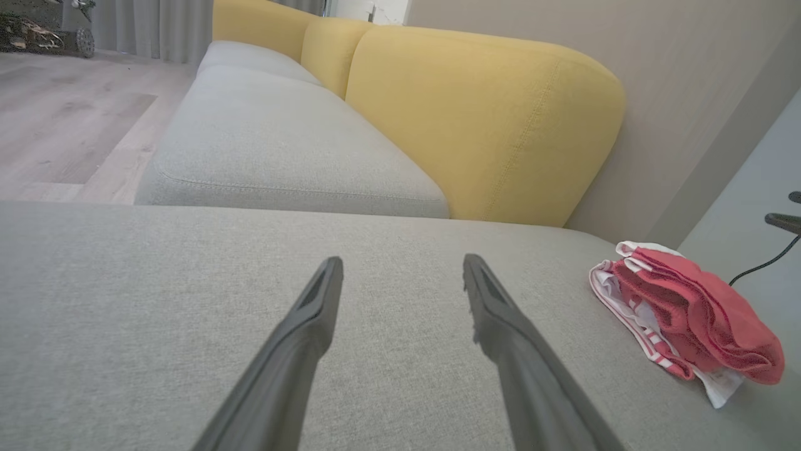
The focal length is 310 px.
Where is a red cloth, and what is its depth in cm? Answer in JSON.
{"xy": [716, 332], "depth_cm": 26.1}
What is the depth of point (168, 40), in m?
2.64
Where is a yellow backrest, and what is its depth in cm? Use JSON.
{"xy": [496, 107], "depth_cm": 61.7}
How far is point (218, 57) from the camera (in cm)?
139.4
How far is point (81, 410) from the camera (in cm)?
13.7
